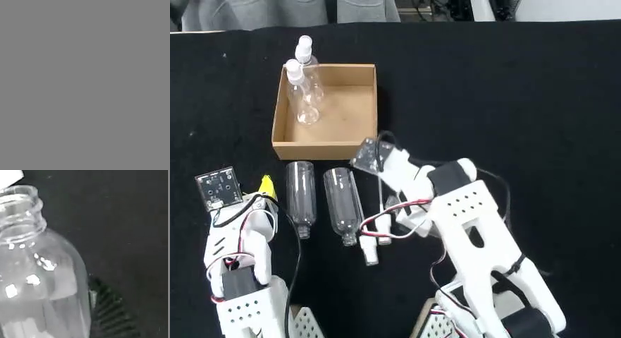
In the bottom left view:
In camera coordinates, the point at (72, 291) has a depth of 11.8 cm.
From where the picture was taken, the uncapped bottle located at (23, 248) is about 11.3 cm away.
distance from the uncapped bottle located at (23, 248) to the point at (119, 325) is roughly 4.2 cm
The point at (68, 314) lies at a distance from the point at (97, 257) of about 7.8 cm.
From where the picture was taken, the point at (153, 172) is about 17.9 cm away.
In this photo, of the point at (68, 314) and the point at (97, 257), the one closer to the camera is the point at (68, 314).
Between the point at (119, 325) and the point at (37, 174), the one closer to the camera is the point at (119, 325).
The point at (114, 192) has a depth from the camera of 17.9 cm.
